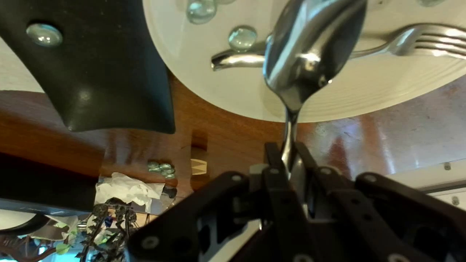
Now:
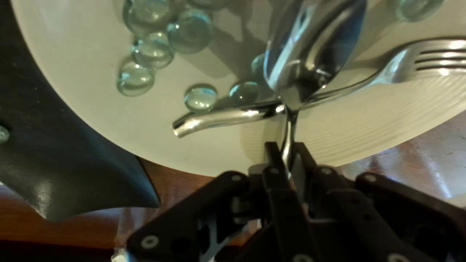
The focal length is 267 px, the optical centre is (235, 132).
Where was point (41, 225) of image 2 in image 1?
[40, 139]
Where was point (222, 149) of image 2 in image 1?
[243, 89]
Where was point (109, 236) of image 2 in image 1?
[100, 163]
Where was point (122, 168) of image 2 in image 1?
[153, 91]
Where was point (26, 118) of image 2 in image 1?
[86, 26]
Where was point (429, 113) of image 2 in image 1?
[414, 85]
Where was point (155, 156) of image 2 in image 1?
[190, 83]
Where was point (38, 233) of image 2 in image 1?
[34, 149]
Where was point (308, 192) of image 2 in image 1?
on the gripper
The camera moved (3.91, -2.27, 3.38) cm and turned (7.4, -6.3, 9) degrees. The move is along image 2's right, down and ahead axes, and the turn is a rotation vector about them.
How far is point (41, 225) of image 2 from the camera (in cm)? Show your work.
Same point in image 1: (40, 139)
Lens distortion: small
With the camera's turn undone = (40, 139) rotated by (-7.4, 6.3, -9) degrees = (85, 199)
Disparity in x = 85 - 41 = 44 px
Pixels from centre = 85 - 235 = -150 px
Depth = (focal length · move right - pixels from centre · move ahead) / disparity = (267 · 3.91 - (-150) · 3.38) / 44 = (1043.97 - (-507)) / 44 = 1550.97 / 44 = 35.2 cm
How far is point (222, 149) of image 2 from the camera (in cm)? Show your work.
Same point in image 1: (243, 89)
Lens distortion: small
With the camera's turn undone = (243, 89) rotated by (-7.4, 6.3, -9) degrees = (268, 121)
Disparity in x = 268 - 222 = 46 px
Pixels from centre = 268 - 235 = 33 px
Depth = (focal length · move right - pixels from centre · move ahead) / disparity = (267 · 3.91 - 33 · 3.38) / 46 = (1043.97 - 111.54) / 46 = 932.43 / 46 = 20.3 cm
